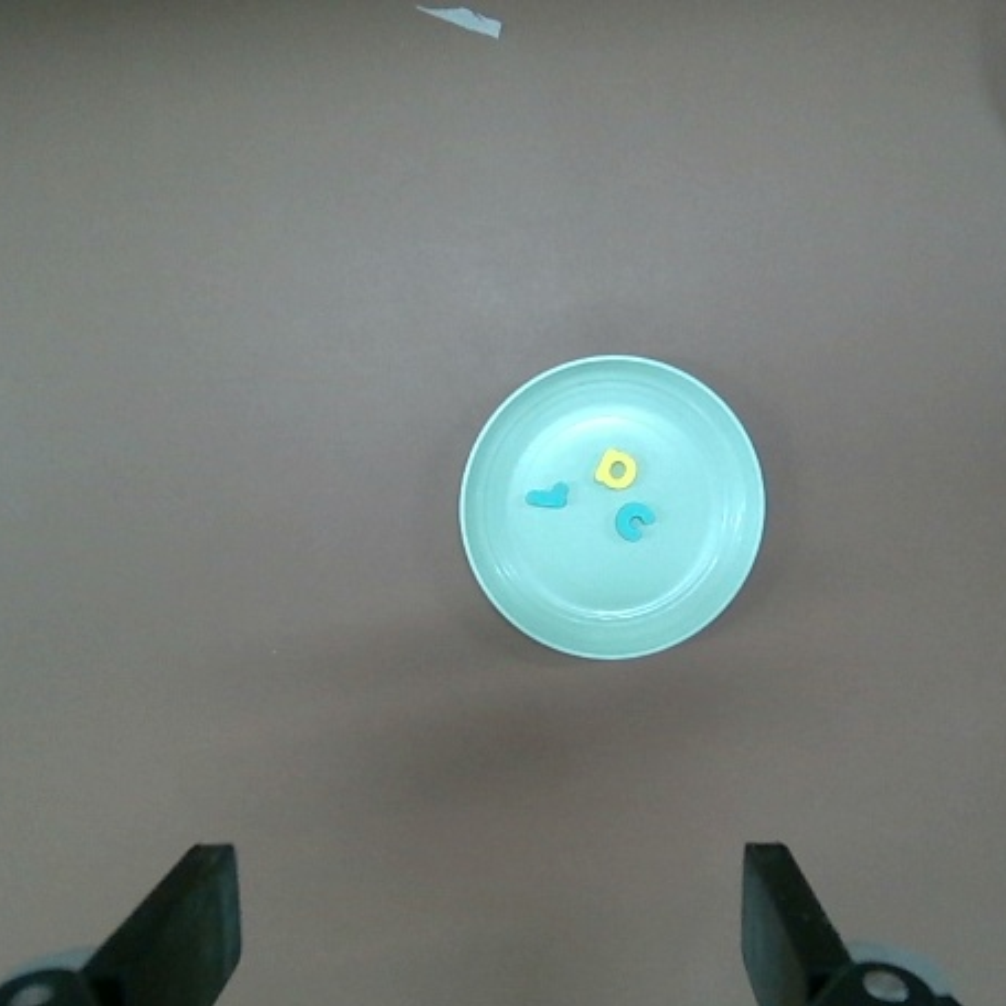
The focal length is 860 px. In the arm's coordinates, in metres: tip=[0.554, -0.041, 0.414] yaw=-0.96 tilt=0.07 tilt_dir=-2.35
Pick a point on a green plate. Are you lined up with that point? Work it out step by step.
Green plate: at (612, 568)
Spot straight below the gripper: (524, 537)
Offset right in the picture ~ 0.058 m
Offset up in the picture ~ -0.022 m
Picture right, in the arm's axes = (cos(yaw), sin(yaw)) = (cos(-0.96), sin(-0.96)) = (0.574, -0.819)
Picture up, in the arm's axes = (-sin(yaw), cos(yaw)) = (0.819, 0.574)
Move = offset right * picture right + offset up * picture up = 0.058 * (0.574, -0.819) + (-0.022) * (0.819, 0.574) = (0.015, -0.060) m
Target = tip + move = (0.554, -0.041) + (0.015, -0.060) = (0.569, -0.101) m
Length of the move = sqrt(0.015**2 + (-0.060)**2) = 0.062 m
Lined up (within 0.02 m)? 0.062 >= 0.02, so no
